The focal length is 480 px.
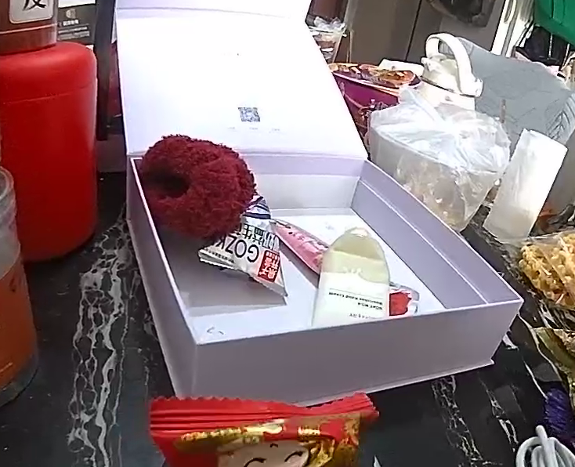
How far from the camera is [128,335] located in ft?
0.912

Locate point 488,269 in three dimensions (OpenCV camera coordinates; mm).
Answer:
(143, 20, 323)

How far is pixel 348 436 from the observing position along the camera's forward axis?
8.9 cm

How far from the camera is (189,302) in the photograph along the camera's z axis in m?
0.309

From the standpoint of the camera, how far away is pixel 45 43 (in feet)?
0.927

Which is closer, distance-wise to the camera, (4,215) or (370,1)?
(4,215)

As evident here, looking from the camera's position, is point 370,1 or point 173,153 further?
point 370,1

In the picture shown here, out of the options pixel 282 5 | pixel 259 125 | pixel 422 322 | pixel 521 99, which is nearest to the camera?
pixel 422 322

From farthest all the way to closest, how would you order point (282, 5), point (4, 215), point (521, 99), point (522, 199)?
point (521, 99)
point (282, 5)
point (522, 199)
point (4, 215)

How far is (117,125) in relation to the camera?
0.449 metres

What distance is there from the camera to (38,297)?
0.293 m

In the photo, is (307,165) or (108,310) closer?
(108,310)

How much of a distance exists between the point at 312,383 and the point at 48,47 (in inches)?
11.01

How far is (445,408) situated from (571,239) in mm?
255

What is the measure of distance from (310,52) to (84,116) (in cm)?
29.2

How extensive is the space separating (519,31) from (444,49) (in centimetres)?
152.5

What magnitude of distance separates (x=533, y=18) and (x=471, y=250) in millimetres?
1910

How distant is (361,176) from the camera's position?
46.6 centimetres

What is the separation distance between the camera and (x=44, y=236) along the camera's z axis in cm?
31.3

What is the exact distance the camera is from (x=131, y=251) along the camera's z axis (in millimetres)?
355

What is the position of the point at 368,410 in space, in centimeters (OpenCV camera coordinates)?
(1.8, 3.8, 9.8)

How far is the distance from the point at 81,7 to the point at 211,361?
0.342 metres

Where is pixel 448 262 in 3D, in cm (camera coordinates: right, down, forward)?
(12.5, 1.9, 36.0)
